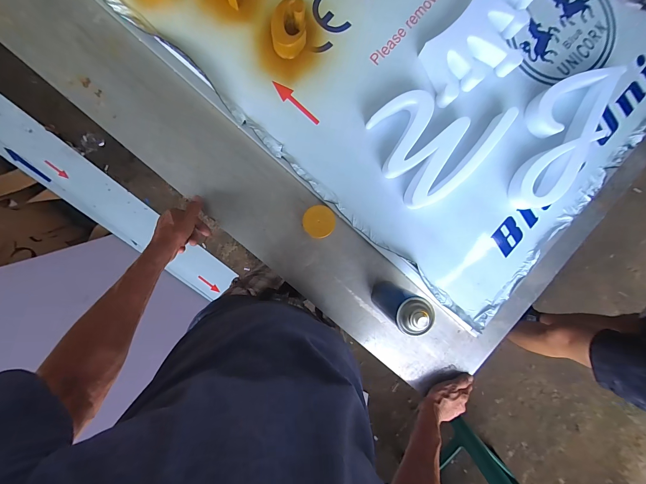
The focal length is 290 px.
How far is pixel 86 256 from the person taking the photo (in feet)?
3.56

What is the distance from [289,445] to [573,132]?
749 millimetres

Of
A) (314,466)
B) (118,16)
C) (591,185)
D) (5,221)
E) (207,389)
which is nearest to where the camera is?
(314,466)

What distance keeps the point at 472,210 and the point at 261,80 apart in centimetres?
49.5

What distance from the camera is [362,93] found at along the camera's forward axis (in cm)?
58.5

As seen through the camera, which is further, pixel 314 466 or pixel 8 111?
pixel 8 111

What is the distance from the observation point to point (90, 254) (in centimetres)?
110.5

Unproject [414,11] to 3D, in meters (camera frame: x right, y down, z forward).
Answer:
(0.187, -0.471, 0.586)

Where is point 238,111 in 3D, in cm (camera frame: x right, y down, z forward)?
(-16.3, -25.3, 55.5)

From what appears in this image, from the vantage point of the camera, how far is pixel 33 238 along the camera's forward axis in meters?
1.07

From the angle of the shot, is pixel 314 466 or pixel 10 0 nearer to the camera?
pixel 314 466

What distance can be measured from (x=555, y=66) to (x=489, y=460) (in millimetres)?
1369

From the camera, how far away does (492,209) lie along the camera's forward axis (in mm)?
598

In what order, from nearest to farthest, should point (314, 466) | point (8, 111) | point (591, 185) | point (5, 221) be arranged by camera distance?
point (314, 466)
point (591, 185)
point (5, 221)
point (8, 111)

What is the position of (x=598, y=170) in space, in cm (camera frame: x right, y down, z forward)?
(58.7, -15.1, 61.1)

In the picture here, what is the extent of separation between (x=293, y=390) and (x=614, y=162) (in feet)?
2.58

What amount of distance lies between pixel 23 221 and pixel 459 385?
1571 millimetres

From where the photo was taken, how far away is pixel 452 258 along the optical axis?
23.93 inches

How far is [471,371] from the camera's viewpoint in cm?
64.0

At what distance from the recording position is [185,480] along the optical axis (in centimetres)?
16.9

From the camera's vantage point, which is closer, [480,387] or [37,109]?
[37,109]

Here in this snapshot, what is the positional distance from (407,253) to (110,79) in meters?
0.68

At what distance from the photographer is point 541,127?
57.6 cm
